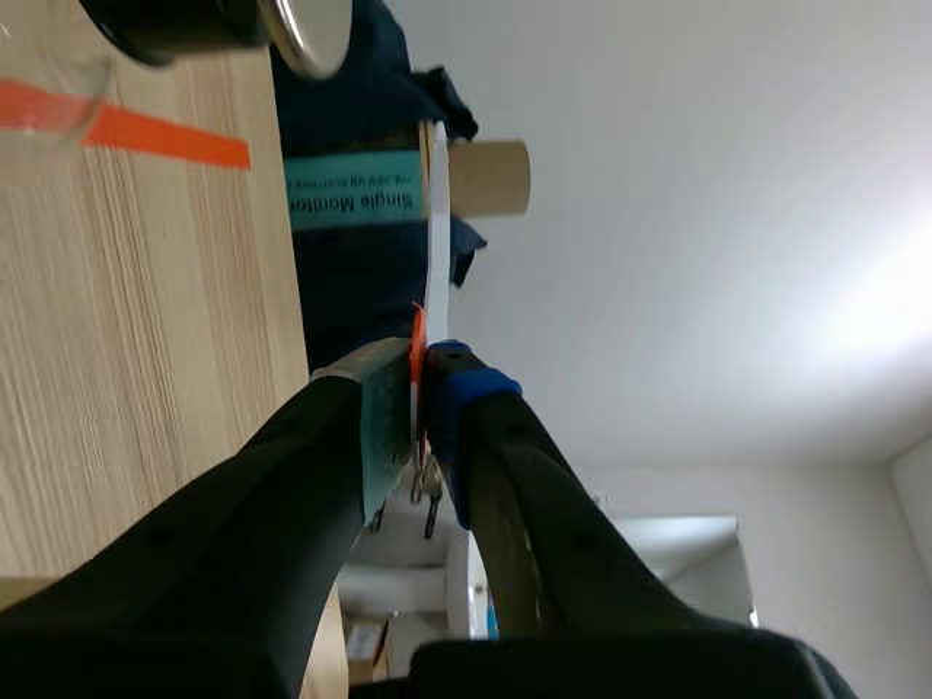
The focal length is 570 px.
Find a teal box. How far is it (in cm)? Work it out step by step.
Location: (338, 190)
Edges: (352, 154), (357, 225)
Apparent size = √((357 − 352)² + (225 − 154)²) = 71 px
True size ≈ 6.6 cm
Depth = focal length × true size ÷ apparent size = 570 × 6.6 ÷ 71 = 53.0 cm
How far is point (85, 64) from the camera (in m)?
0.25
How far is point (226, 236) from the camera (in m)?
0.37
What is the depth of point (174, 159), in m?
0.32
